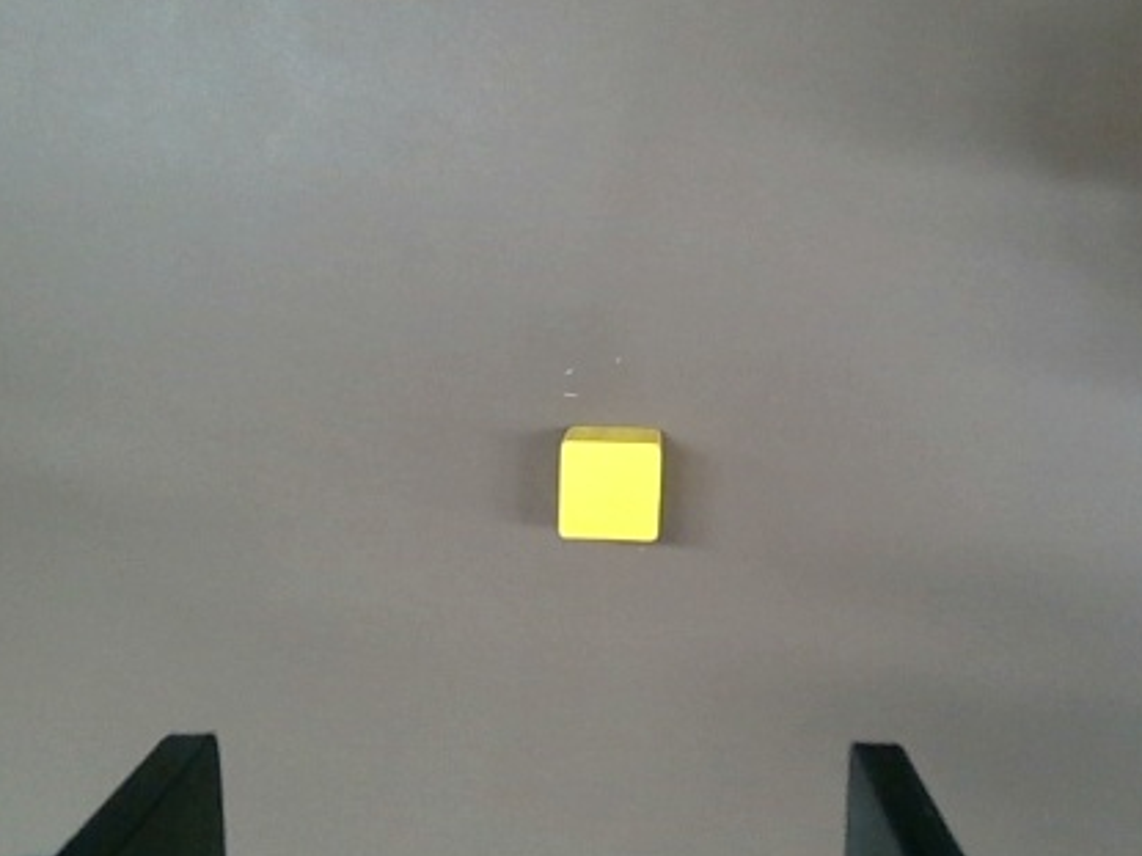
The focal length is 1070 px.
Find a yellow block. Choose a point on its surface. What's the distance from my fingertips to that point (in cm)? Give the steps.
Where the fingertips would meet: at (544, 769), depth ≈ 16.4 cm
Yellow block: at (612, 466), depth ≈ 52.6 cm
Ahead = object depth - fingertip depth = 52.6 - 16.4 = 36.2 cm
Right of the fingertips ≈ 0.9 cm
Down from the fingertips ≈ -1.8 cm
Total distance = √(ahead² + right² + down²) = √(36.2² + 0.9² + (-1.8)²) = 36.3 cm
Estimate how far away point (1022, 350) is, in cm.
55.5
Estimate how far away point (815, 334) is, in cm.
56.0
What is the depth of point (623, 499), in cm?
52.7
